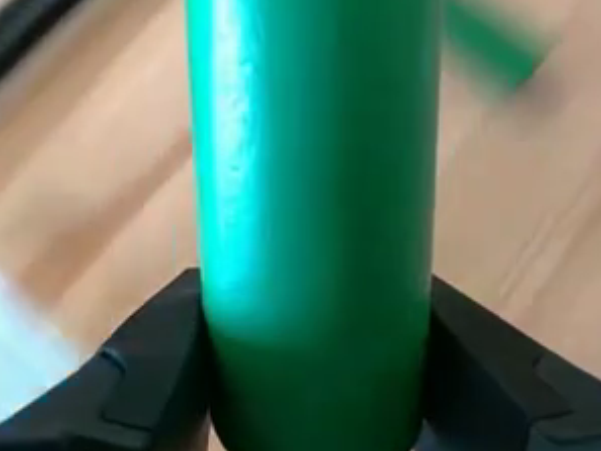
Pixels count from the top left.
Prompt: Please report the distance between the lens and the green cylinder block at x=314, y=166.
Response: Somewhere near 7.3 cm.

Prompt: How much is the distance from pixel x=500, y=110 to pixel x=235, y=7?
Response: Estimated: 25.3 cm.

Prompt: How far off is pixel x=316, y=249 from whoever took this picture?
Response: 7.6 cm from the camera.

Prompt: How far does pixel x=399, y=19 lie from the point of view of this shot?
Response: Estimated at 7.1 cm.

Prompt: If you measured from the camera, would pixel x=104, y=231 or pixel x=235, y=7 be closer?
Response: Pixel x=235, y=7.

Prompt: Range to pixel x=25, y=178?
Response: It's about 28.9 cm away.

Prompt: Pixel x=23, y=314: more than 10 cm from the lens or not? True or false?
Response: True.

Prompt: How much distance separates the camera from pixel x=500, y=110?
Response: I'd say 30.2 cm.

